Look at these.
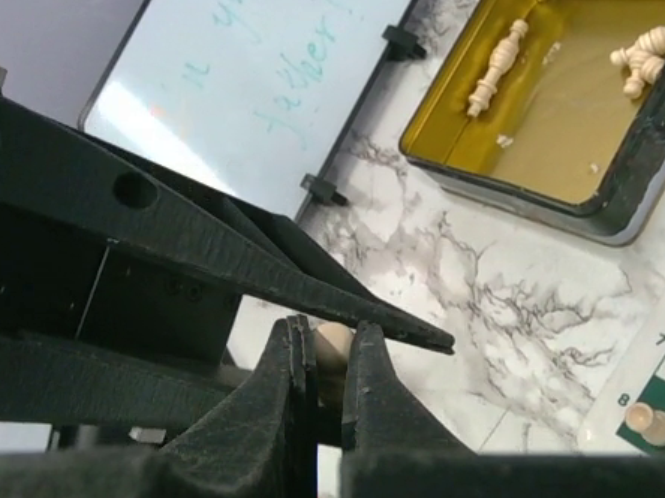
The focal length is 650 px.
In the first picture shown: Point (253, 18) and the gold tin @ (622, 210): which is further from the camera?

Probably point (253, 18).

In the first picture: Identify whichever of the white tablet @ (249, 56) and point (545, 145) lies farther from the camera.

Farther: the white tablet @ (249, 56)

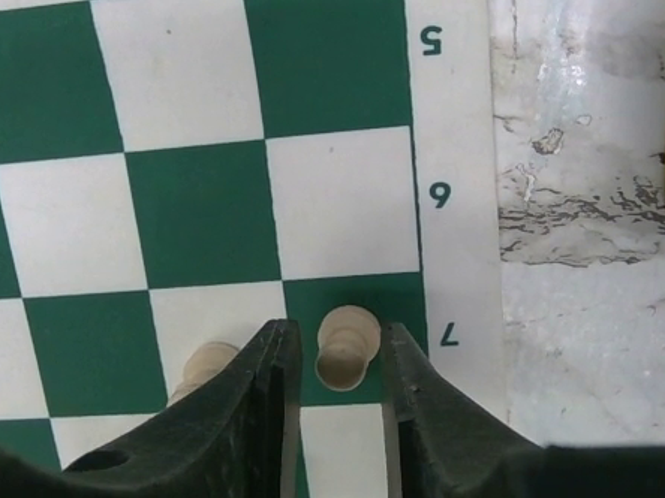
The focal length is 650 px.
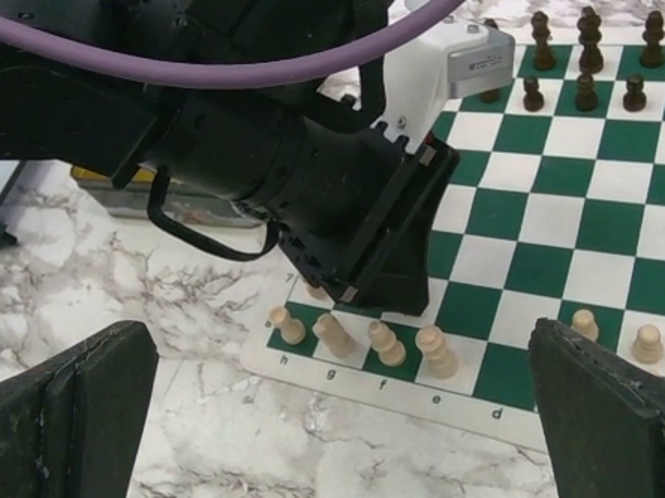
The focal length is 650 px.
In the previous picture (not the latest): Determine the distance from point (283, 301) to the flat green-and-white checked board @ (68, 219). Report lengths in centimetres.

I'd say 6.1cm.

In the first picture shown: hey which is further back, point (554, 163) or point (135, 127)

Point (135, 127) is the farther one.

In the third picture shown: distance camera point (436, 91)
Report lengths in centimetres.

Roughly 30.3cm from the viewpoint.

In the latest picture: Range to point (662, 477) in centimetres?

Point (662, 477) sits about 8.1cm away.

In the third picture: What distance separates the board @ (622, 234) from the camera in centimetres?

The board @ (622, 234) sits about 40.2cm away.

